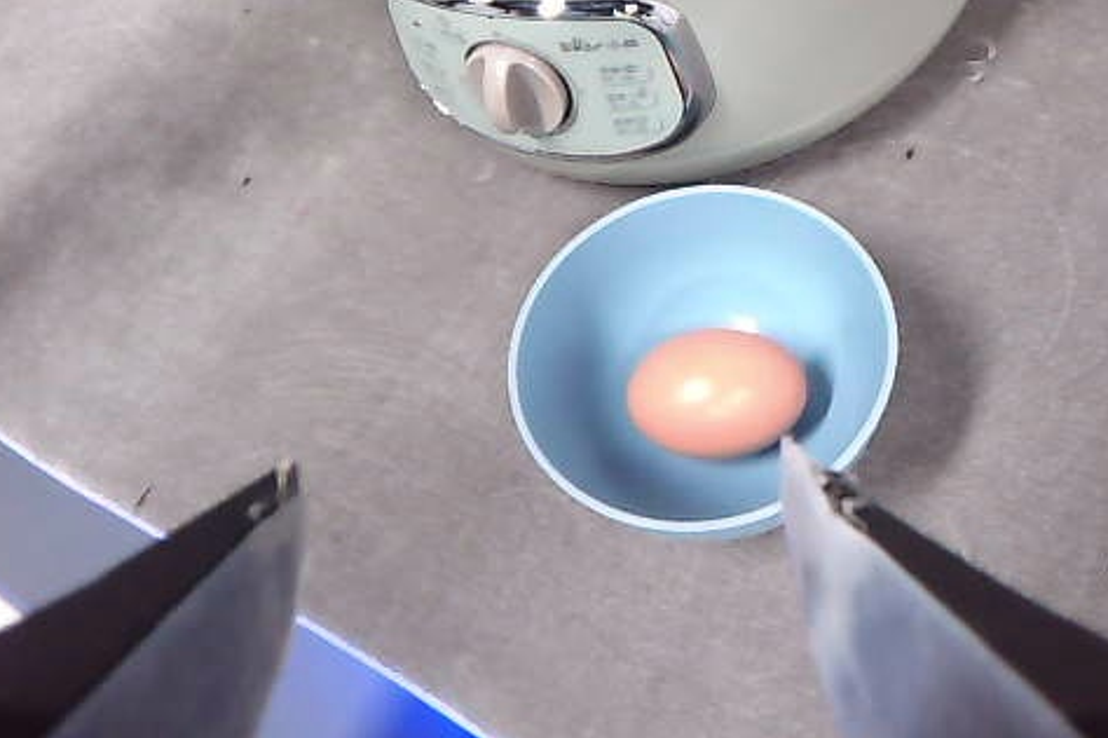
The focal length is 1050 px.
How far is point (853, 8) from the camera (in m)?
0.348
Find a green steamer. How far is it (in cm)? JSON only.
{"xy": [816, 36], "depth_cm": 35.0}
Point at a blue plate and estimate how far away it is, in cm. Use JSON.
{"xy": [582, 408], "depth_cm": 35.9}
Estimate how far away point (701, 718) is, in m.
0.321
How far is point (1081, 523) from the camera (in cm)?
31.9
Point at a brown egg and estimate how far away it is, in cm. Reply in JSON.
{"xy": [720, 392], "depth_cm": 33.4}
